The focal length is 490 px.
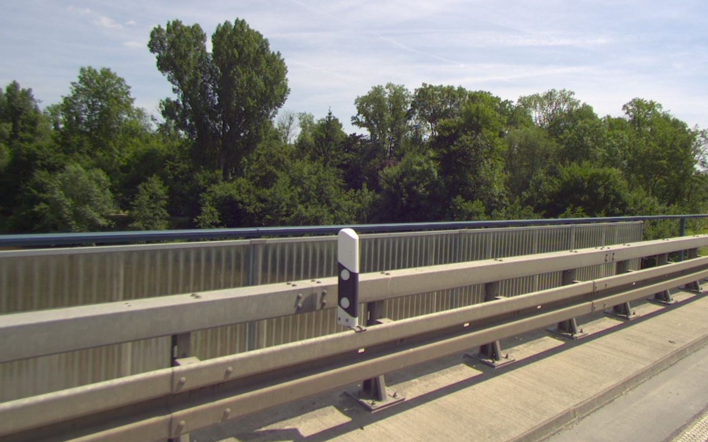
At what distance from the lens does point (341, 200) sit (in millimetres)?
66945

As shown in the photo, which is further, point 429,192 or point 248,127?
point 248,127

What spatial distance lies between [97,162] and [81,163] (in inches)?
114

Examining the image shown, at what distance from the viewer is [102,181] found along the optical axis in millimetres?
71780

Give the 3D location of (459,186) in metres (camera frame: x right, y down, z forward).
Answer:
(13.36, -4.24, 61.73)

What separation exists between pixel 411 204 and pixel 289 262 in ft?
58.6

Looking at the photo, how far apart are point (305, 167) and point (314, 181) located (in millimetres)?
2749

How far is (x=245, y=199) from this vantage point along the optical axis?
232 feet

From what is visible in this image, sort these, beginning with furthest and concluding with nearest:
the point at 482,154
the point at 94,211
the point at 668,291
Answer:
the point at 94,211 → the point at 482,154 → the point at 668,291

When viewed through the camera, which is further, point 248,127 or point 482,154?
point 248,127

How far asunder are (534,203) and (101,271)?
60.6 m

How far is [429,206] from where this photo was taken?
60.6m

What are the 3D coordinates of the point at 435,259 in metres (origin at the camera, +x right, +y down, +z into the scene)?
(0.84, 0.38, 5.07)

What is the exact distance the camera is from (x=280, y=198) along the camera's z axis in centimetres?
6386

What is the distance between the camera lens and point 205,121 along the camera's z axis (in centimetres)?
7968

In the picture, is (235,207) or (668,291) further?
(235,207)

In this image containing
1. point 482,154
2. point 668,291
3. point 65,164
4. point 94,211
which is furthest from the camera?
point 65,164

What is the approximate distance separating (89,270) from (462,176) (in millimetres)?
66440

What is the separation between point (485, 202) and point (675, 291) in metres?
54.5

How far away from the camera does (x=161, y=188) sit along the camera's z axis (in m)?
75.8

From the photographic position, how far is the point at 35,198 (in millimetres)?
77812

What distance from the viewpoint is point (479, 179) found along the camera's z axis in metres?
58.4

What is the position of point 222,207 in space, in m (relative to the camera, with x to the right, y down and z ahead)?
(-18.33, -1.91, 69.70)
